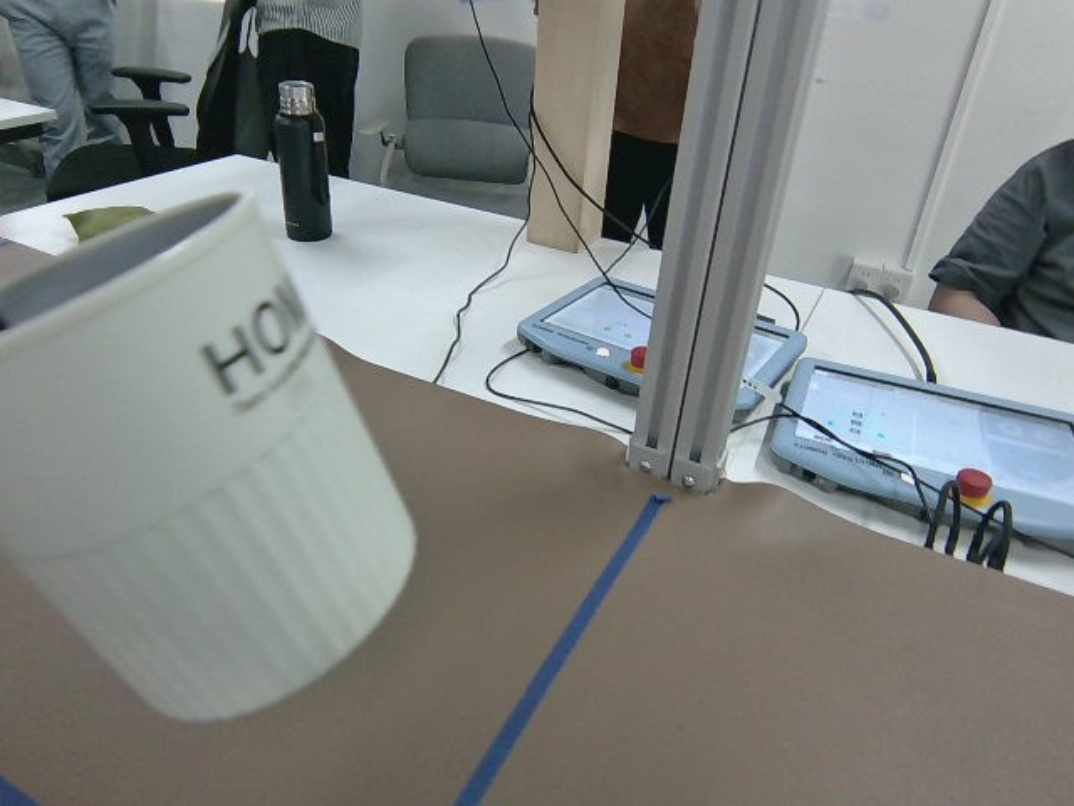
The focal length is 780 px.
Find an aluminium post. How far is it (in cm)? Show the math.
Pixel: (707, 252)
Opposite edges: (667, 230), (773, 248)
Apparent size = √((773 - 667)² + (248 - 230)²) = 108 px
Physical size ≈ 6.4 cm
Distance = focal length · physical size / apparent size = 780 · 6.4 / 108 = 46.2 cm
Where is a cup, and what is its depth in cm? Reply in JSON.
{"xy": [185, 487], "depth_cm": 13.3}
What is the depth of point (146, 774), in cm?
35.9
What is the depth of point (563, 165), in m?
1.19
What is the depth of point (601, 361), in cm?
86.5
